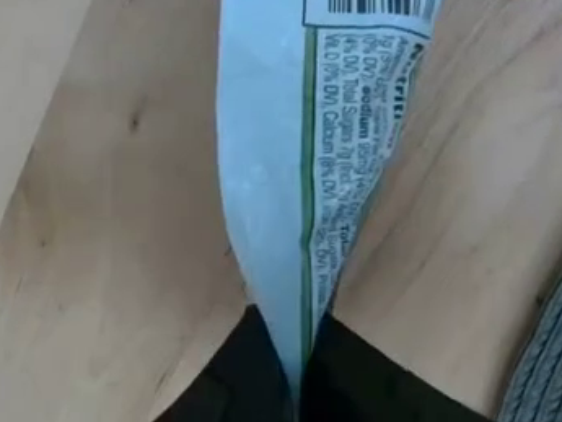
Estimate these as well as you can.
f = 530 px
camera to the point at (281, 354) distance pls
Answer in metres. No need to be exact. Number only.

0.08

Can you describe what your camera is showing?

A pale blue wrapper with a green stripe and printed nutrition text is at the dark gripper's fingers, above a light wooden surface, with part of a grey ridged object at the right edge.

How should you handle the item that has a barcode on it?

Grip it gently so that you don't crush what's inside or tear the packaging.

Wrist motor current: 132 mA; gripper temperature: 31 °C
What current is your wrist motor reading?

My wrist motor current is reading 132 mA.

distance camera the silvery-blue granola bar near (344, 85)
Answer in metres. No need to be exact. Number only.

0.08

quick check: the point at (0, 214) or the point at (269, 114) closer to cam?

point at (269, 114)

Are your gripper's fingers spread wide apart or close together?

Close together

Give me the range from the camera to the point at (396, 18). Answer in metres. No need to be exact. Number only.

0.09

